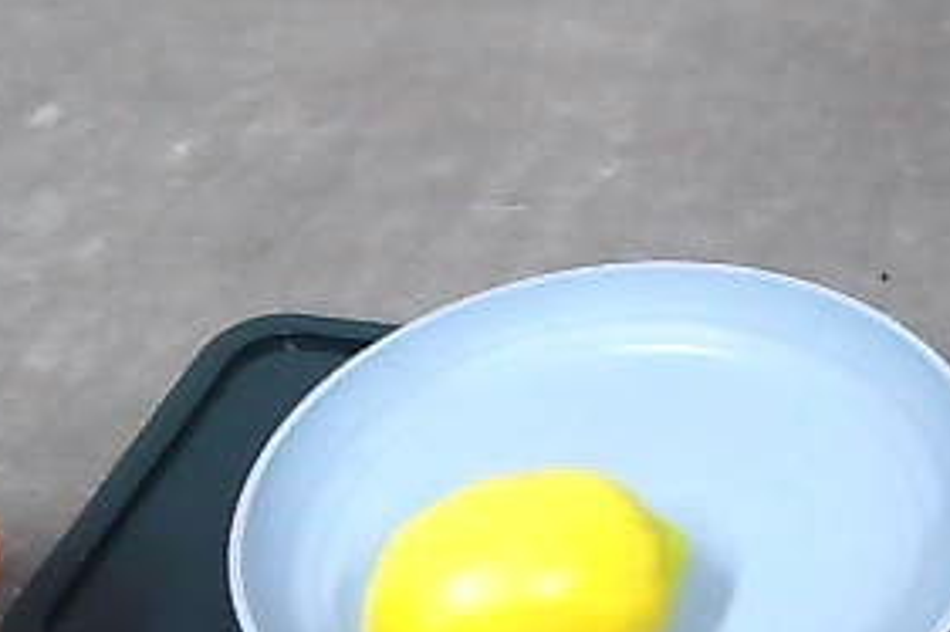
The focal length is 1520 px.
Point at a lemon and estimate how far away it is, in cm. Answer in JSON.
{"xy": [525, 589], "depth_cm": 33.7}
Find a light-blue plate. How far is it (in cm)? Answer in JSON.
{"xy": [819, 454], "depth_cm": 41.9}
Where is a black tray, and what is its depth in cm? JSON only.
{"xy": [120, 630], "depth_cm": 41.7}
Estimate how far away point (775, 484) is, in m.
0.416
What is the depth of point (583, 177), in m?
0.567
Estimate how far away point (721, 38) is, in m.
0.632
